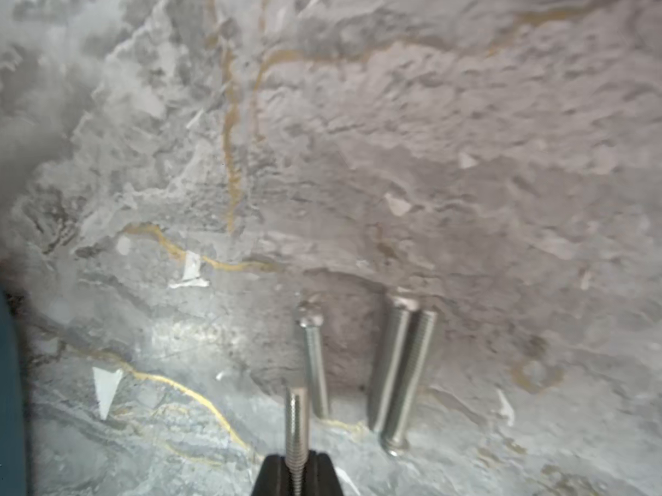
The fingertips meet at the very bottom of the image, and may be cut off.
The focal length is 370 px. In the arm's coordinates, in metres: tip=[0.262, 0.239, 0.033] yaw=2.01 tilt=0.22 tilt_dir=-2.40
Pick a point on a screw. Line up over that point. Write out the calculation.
Screw: pixel (391, 440)
Going straight down, the gripper lands at: (308, 420)
Error right in the picture ≈ 0.024 m
Error up in the picture ≈ 0.000 m
Picture right, in the arm's axes = (cos(yaw), sin(yaw)) = (cos(2.01), sin(2.01)) = (-0.425, 0.905)
Picture up, in the arm's axes = (-sin(yaw), cos(yaw)) = (-0.905, -0.425)
Move = error right * picture right + error up * picture up = 0.024 * (-0.425, 0.905) + 0.000 * (-0.905, -0.425) = (-0.010, 0.022) m
New position = tip + move = (0.262, 0.239) + (-0.010, 0.022) = (0.252, 0.261) m
Distance to move = sqrt((-0.010)^2 + 0.022^2) = 0.024 m
Lined up to begin with (within 0.02 m)? 0.024 >= 0.02, so no
